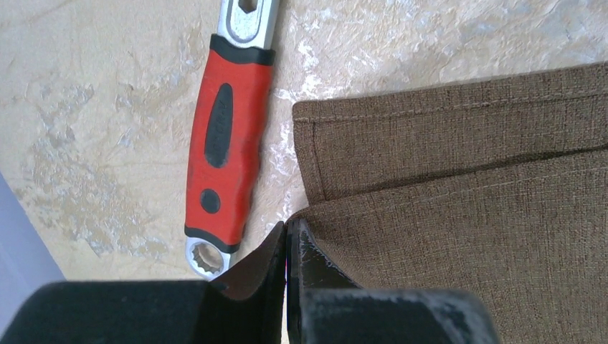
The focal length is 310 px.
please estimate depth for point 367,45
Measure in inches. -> 5.0
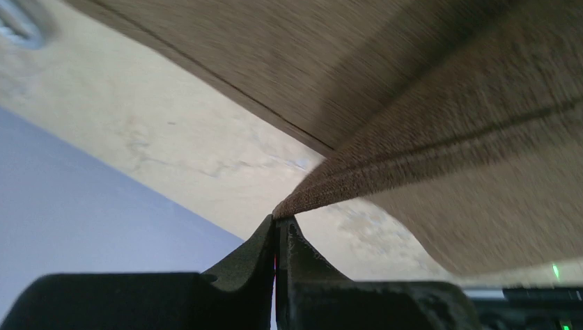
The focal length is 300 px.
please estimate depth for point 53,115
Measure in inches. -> 10.2
